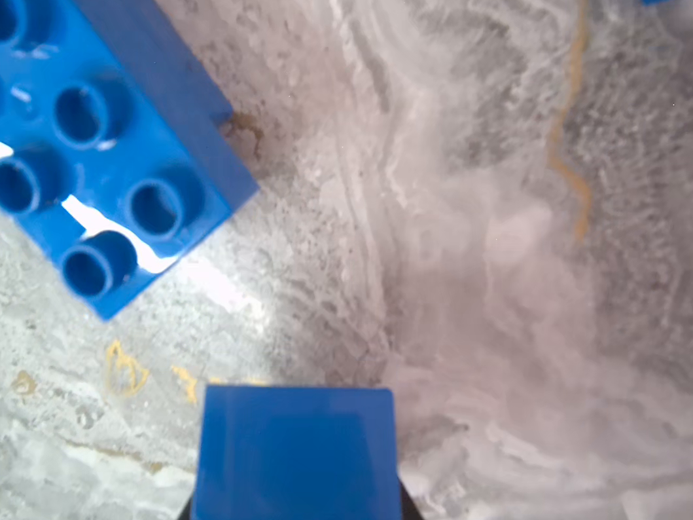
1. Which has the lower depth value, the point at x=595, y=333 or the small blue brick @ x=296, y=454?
The small blue brick @ x=296, y=454
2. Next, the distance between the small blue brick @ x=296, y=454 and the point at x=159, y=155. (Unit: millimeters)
49 millimetres
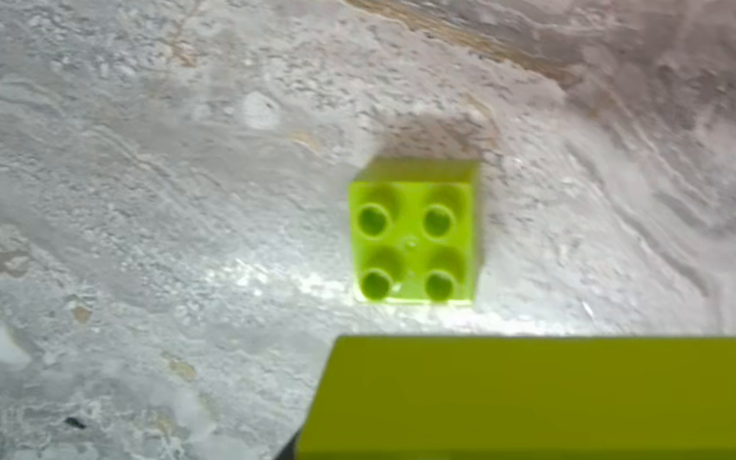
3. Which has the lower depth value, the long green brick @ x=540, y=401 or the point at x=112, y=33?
The long green brick @ x=540, y=401
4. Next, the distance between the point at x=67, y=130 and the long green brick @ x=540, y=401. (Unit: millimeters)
166 millimetres
